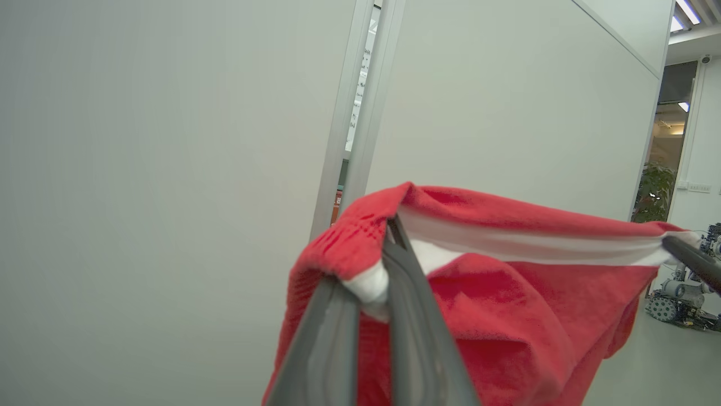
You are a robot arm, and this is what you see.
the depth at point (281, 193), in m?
About 0.417 m
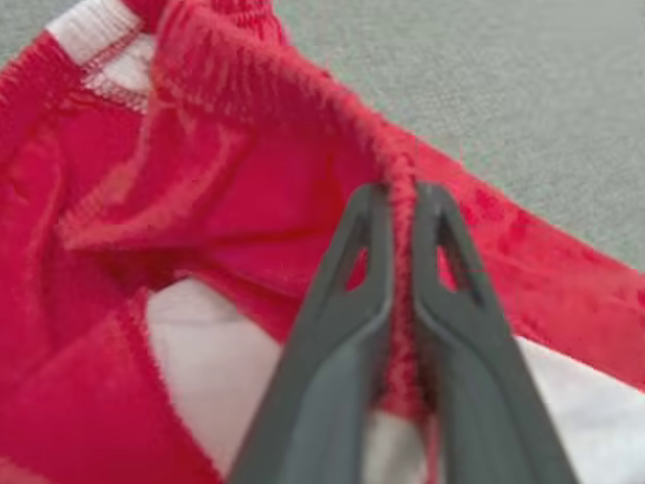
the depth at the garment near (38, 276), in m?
About 0.169 m
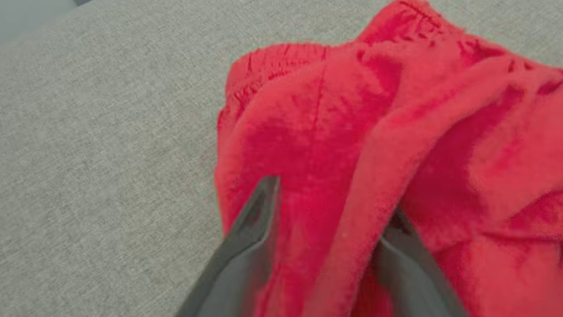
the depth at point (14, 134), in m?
About 0.192 m
